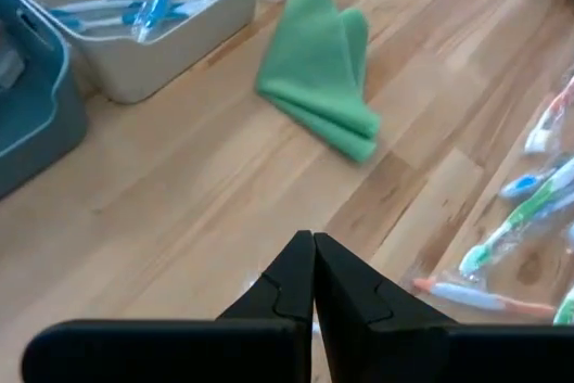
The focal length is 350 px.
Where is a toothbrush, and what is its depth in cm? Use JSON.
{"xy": [486, 301], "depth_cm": 27.3}
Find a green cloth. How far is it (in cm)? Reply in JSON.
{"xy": [310, 78], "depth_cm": 32.9}
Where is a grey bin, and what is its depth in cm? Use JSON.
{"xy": [33, 144], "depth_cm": 23.8}
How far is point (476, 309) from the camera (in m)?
0.272
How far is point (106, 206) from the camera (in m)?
0.271
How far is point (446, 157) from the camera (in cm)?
32.6
